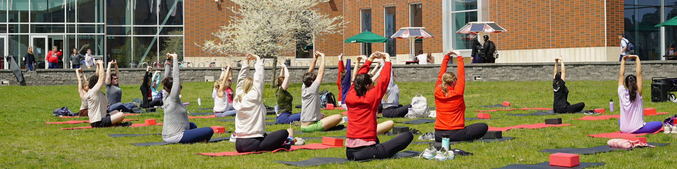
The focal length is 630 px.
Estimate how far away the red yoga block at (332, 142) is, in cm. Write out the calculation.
Opposite edges: (322, 140), (343, 143)
Actual span ~ 30.6 cm
Apparent span = sqrt((343 - 322)**2 + (143 - 140)**2) = 21 px
Depth = focal length * actual span / apparent span = 630 * 30.6 / 21 = 918.0 cm
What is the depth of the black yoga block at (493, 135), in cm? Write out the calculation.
Opposite edges: (482, 137), (502, 136)
Actual span ~ 29.4 cm
Apparent span = sqrt((502 - 482)**2 + (137 - 136)**2) = 20 px
Depth = focal length * actual span / apparent span = 630 * 29.4 / 20 = 926.1 cm
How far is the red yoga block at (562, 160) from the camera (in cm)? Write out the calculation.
Opposite edges: (549, 158), (579, 161)
Actual span ~ 31.6 cm
Apparent span = sqrt((579 - 549)**2 + (161 - 158)**2) = 30 px
Depth = focal length * actual span / apparent span = 630 * 31.6 / 30 = 663.6 cm
